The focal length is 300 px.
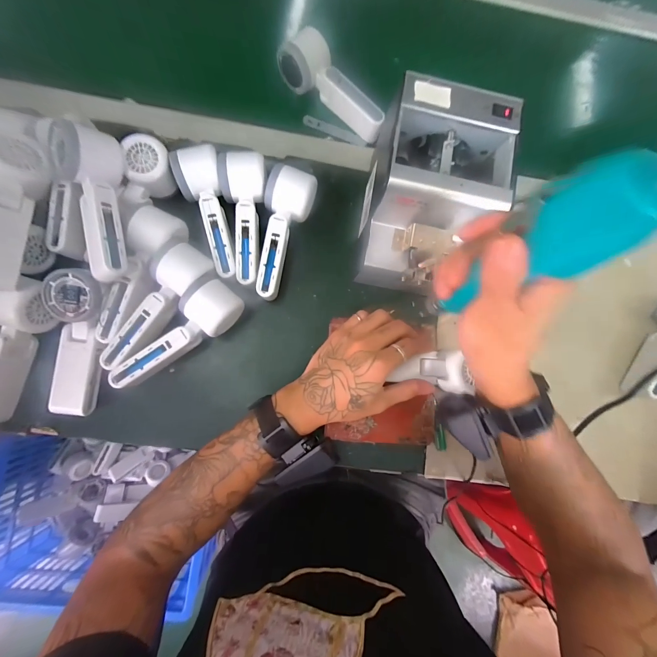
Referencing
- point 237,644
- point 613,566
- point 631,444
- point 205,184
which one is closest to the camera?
point 237,644

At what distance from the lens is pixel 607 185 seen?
132 millimetres

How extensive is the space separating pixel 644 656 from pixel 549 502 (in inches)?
3.83

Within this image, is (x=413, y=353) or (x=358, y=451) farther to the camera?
(x=358, y=451)

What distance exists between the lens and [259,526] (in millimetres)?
442

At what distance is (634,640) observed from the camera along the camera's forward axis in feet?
0.712

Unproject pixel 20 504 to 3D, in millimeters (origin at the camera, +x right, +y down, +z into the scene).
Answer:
(-675, 385, 667)

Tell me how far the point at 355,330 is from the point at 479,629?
1331 mm

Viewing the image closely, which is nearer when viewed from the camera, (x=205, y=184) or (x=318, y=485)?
(x=205, y=184)

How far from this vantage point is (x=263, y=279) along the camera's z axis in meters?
0.369

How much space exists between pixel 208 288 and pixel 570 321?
53.0 centimetres

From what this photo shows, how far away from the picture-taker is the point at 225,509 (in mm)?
312

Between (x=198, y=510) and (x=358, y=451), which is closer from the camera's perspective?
(x=198, y=510)

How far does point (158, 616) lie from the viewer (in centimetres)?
27.2

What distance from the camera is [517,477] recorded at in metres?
0.295

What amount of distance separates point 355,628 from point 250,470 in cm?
15.5

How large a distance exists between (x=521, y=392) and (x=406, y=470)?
0.656 ft

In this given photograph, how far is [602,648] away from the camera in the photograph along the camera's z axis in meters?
0.221

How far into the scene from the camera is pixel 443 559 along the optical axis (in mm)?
1051

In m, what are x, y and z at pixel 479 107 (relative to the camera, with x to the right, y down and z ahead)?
(0.146, -0.214, 0.295)

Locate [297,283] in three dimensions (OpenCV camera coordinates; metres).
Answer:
(-0.043, -0.061, 0.417)

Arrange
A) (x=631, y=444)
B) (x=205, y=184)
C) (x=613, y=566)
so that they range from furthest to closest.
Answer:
1. (x=631, y=444)
2. (x=205, y=184)
3. (x=613, y=566)

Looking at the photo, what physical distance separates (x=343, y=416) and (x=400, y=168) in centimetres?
24.8
